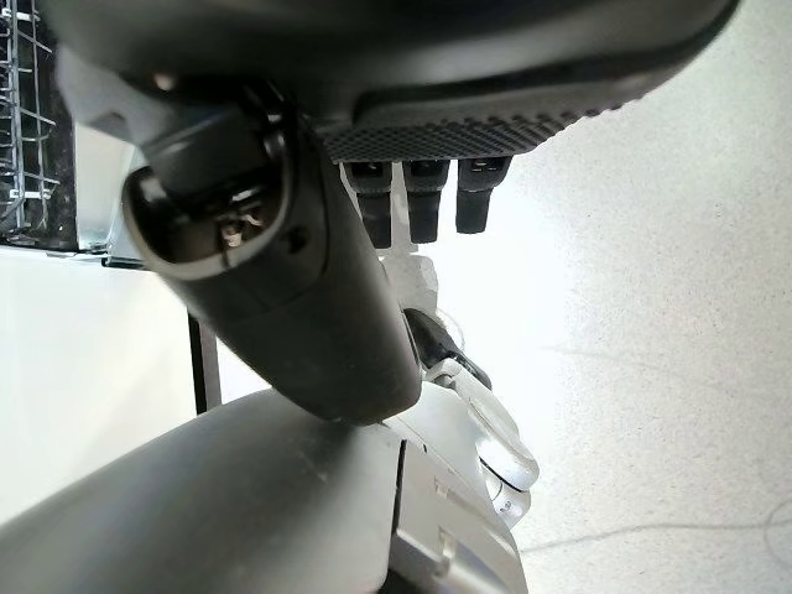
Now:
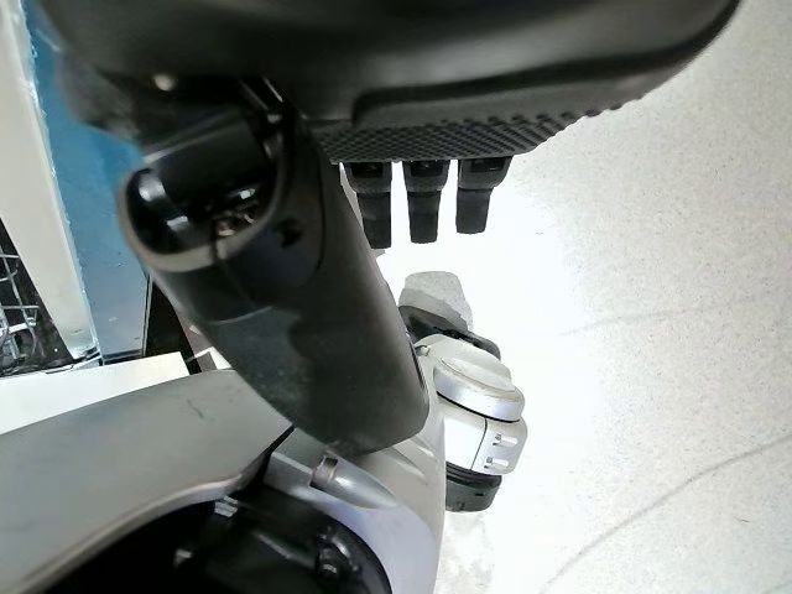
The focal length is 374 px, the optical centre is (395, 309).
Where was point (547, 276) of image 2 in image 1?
[566, 336]
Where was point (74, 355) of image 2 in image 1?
[81, 246]
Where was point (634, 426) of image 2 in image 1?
[588, 503]
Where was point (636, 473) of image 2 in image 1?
[572, 545]
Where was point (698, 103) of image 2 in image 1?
[774, 228]
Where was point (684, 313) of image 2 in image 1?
[677, 420]
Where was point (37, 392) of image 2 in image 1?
[33, 275]
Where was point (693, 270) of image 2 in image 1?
[702, 384]
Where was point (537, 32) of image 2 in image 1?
on the gripper
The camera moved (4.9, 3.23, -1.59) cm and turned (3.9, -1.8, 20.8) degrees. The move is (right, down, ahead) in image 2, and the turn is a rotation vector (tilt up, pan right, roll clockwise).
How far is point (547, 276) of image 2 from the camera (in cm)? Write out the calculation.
In image 1: (566, 336)
Lens distortion: small
With the camera's turn undone = (566, 336) rotated by (-3.9, 1.8, -20.8) degrees = (583, 296)
Parallax in x = 583 - 547 = 36 px
Pixels from centre = 583 - 395 = 188 px
Depth = (focal length * move right - pixels from centre * move ahead) / parallax = (374 * 4.9 - 188 * (-1.59)) / 36 = (1832.6 - (-298.92)) / 36 = 2131.52 / 36 = 59.2 cm
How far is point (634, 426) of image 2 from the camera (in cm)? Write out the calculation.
In image 1: (588, 503)
Lens distortion: small
With the camera's turn undone = (588, 503) rotated by (-3.9, 1.8, -20.8) degrees = (674, 451)
Parallax in x = 674 - 634 = 40 px
Pixels from centre = 674 - 395 = 279 px
Depth = (focal length * move right - pixels from centre * move ahead) / parallax = (374 * 4.9 - 279 * (-1.59)) / 40 = (1832.6 - (-443.61)) / 40 = 2276.21 / 40 = 56.9 cm
